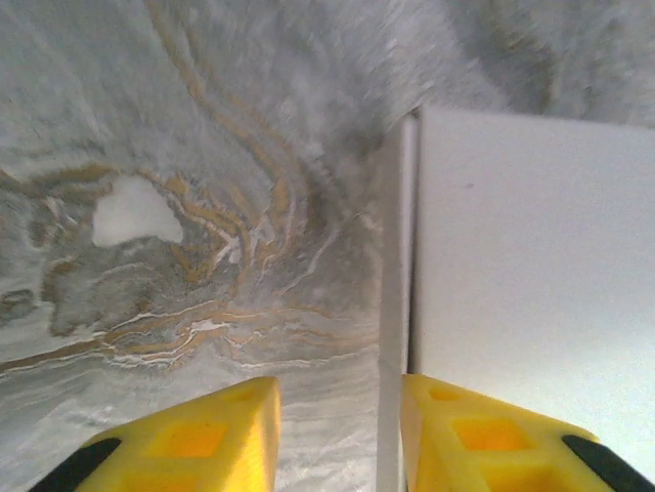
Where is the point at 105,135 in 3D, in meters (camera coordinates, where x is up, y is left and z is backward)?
(0.027, 0.055, -0.096)

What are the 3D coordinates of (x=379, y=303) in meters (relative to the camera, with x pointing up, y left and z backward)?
(-0.022, -0.018, -0.157)

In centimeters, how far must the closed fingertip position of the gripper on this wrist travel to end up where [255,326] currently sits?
4.4

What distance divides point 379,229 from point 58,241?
0.100m

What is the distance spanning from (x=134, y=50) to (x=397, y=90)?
0.288 ft

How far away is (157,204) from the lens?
10.5 centimetres

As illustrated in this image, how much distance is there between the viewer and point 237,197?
11.8cm

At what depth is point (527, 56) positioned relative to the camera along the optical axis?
189mm

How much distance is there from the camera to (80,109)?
92 mm

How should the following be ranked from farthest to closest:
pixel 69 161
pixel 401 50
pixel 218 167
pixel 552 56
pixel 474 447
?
pixel 552 56 → pixel 401 50 → pixel 218 167 → pixel 69 161 → pixel 474 447

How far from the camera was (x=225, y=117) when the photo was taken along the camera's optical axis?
112mm

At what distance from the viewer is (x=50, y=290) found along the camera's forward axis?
0.094 m

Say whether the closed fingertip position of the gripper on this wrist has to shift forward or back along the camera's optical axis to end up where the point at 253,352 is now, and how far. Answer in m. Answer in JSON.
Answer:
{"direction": "forward", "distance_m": 0.035}

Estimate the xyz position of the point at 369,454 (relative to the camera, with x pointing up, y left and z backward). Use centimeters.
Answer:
(-8.7, -1.6, -16.7)

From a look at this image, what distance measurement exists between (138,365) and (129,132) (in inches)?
2.41

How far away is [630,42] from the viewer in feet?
0.817

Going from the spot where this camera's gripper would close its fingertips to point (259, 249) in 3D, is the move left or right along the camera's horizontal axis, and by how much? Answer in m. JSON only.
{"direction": "left", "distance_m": 0.024}

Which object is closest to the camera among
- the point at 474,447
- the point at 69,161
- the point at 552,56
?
the point at 474,447

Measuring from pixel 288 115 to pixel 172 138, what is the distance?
3.6 cm

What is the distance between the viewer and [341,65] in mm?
131

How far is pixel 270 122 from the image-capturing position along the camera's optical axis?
0.120 m

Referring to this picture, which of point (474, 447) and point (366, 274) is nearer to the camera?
point (474, 447)

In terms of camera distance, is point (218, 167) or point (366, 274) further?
point (366, 274)

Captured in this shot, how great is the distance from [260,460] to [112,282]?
60 mm

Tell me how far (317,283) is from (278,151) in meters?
0.046

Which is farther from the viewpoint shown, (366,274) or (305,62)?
(366,274)

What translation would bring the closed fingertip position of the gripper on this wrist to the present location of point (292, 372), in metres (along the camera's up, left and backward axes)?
(-0.008, 0.015, -0.045)
